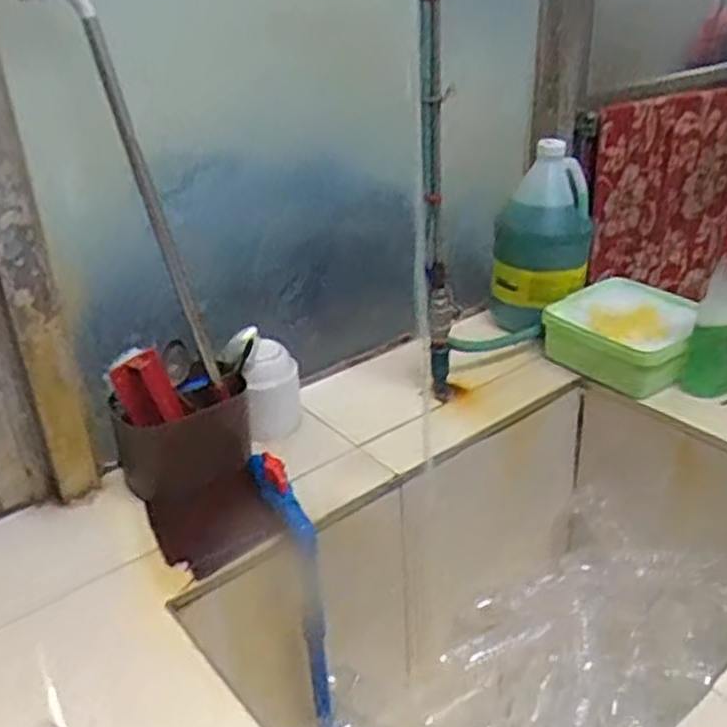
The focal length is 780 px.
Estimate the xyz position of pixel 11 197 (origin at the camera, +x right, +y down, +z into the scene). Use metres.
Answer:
(-0.343, -0.162, 0.761)

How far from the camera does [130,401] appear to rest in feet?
2.877

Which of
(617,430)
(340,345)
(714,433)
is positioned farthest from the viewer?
(340,345)

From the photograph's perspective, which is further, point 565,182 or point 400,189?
point 565,182

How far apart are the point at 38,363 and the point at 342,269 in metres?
0.492

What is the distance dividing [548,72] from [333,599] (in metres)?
0.918

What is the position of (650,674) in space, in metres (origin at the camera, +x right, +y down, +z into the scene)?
(0.352, 0.382, 0.962)

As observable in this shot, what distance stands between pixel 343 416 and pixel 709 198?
120.5cm

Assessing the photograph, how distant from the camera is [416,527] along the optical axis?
117.0 cm

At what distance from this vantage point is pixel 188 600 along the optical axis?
802 mm

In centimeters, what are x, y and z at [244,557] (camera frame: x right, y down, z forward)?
(-12.9, 21.0, 84.5)

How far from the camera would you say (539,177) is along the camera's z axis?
1.211 m

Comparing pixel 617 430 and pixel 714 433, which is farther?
pixel 617 430

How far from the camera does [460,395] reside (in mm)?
1142

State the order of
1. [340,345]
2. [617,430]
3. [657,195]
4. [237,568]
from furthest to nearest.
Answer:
1. [657,195]
2. [340,345]
3. [617,430]
4. [237,568]

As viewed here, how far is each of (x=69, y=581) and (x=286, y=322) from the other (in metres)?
0.520

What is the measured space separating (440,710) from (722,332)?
2.156ft

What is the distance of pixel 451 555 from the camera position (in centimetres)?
121.3

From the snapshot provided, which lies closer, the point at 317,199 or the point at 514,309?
the point at 317,199

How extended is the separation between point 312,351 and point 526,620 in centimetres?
53.1

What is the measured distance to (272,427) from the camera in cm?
102.5

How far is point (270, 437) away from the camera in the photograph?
101.8 cm

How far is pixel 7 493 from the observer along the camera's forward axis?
906 millimetres
